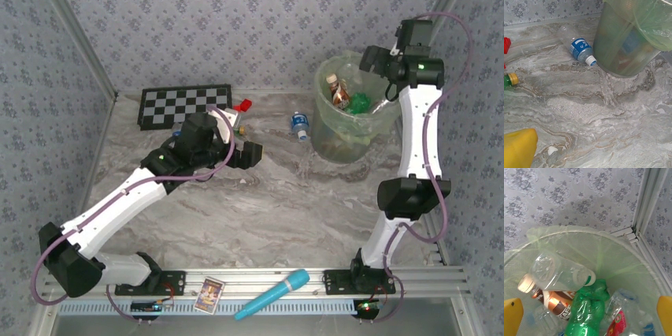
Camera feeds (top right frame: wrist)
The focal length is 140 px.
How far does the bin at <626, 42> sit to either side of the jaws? right 5.5 cm
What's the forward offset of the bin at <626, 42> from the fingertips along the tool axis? approx. 30.1 cm
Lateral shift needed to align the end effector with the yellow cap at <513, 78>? left 23.2 cm
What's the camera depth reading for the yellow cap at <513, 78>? approx. 34.5 cm
